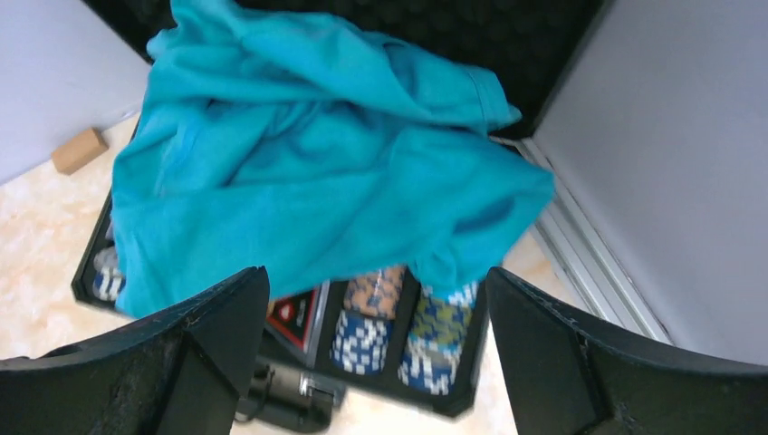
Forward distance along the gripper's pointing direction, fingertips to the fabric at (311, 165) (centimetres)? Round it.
About 10 centimetres
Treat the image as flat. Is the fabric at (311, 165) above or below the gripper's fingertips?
Above
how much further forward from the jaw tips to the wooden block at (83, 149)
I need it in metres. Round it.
About 0.23 metres
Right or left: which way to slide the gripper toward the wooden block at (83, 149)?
Left
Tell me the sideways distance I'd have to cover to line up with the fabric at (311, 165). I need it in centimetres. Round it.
4 centimetres to the left
